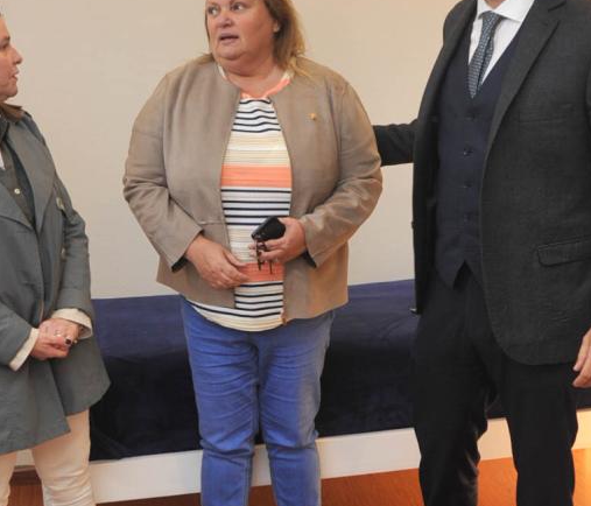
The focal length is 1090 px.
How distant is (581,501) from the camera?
3.31 m

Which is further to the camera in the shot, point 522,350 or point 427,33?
point 427,33

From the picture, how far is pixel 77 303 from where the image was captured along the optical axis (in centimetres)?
244

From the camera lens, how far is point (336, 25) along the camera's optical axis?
12.7 feet

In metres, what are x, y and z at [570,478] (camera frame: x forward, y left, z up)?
(2.28, -0.58, -0.47)

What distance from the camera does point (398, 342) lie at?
2930 millimetres

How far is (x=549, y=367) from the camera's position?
2209 millimetres

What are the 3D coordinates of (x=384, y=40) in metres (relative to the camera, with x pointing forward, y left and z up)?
(3.92, -0.32, 0.76)

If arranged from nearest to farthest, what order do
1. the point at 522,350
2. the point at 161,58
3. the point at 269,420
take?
the point at 522,350 < the point at 269,420 < the point at 161,58

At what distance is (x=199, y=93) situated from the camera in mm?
2470

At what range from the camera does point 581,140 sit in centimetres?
213

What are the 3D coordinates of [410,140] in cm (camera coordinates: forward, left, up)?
(275, -29, 28)

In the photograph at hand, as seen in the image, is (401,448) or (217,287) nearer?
(217,287)

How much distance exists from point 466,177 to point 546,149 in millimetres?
178

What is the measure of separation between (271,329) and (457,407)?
46cm

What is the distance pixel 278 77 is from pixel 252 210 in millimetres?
317

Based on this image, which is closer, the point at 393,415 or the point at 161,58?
the point at 393,415

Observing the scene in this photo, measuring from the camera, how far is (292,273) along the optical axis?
8.17 feet

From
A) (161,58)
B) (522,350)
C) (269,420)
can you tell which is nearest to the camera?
(522,350)

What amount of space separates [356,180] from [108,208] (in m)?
1.45

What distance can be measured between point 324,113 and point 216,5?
342 millimetres

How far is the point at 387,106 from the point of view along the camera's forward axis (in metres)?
3.98

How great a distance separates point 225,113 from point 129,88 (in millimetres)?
1365
